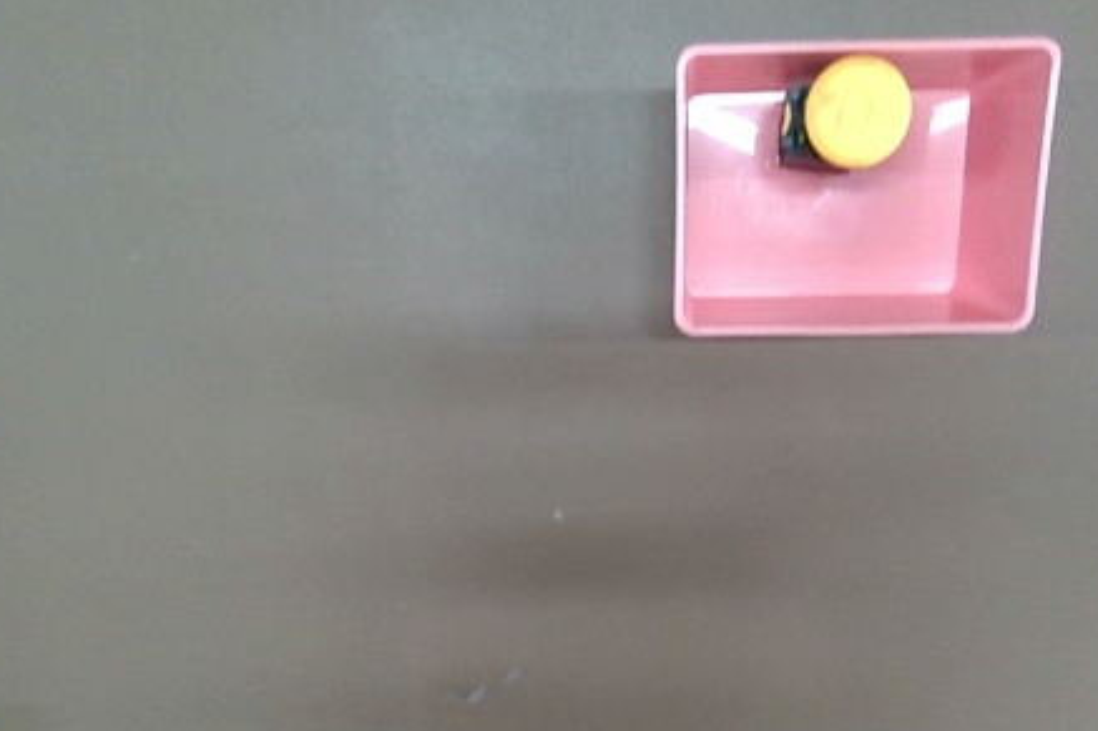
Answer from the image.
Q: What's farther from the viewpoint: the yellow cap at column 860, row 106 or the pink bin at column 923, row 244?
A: My answer is the pink bin.
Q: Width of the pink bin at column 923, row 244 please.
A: Best guess: 15.3 centimetres.
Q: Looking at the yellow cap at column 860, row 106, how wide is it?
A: 3.9 centimetres wide.
